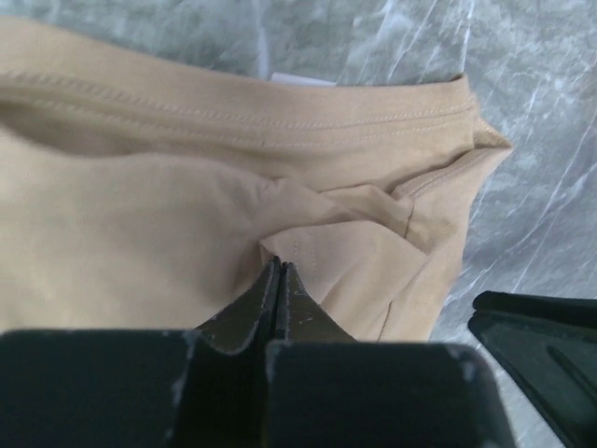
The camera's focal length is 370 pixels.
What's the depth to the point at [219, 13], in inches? Approximately 5.0 in.
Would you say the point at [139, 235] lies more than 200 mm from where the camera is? No.
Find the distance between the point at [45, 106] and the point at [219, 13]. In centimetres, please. Approximately 6.5 cm.
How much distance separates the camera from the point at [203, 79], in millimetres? Approximately 128 mm.
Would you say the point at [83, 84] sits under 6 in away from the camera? Yes.
